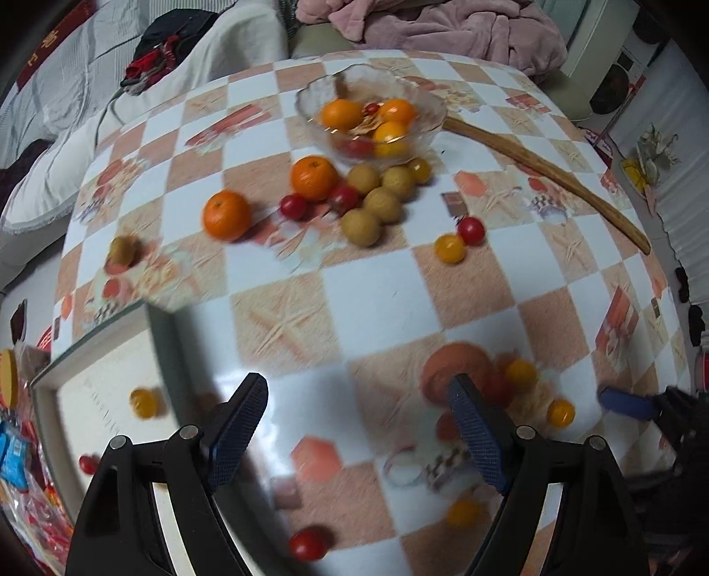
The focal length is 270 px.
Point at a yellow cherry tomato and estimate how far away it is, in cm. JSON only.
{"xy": [449, 247], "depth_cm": 17.5}
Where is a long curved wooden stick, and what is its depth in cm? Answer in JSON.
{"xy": [498, 142], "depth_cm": 22.7}
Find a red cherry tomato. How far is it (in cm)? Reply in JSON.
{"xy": [471, 228], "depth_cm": 17.9}
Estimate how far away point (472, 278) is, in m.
0.19
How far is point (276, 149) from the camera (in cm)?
22.0
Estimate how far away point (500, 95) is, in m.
0.28
